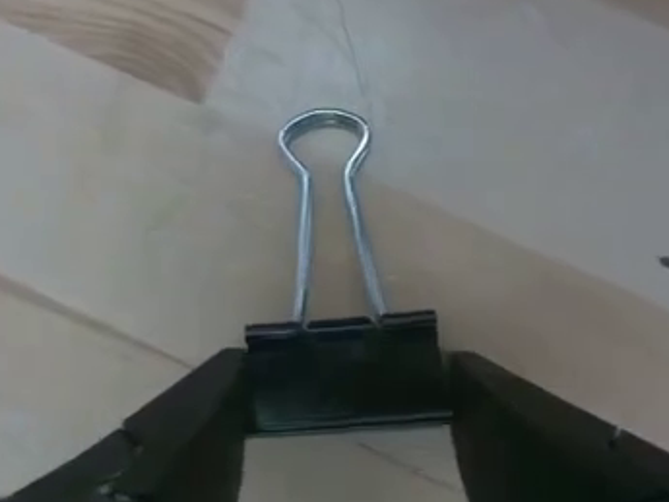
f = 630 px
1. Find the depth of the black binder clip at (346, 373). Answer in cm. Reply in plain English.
The camera is separated from the black binder clip at (346, 373) by 10.6 centimetres.
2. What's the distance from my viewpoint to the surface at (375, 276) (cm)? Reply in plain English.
The range from the camera to the surface at (375, 276) is 11.2 centimetres.
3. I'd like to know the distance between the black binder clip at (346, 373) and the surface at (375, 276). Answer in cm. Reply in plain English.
Taking depth into account, the black binder clip at (346, 373) and the surface at (375, 276) are 1.8 centimetres apart.
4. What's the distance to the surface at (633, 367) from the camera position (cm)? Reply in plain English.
The surface at (633, 367) appears at a camera distance of 11.2 centimetres.
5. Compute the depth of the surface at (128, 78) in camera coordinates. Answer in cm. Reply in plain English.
The distance from the camera to the surface at (128, 78) is 11.3 centimetres.
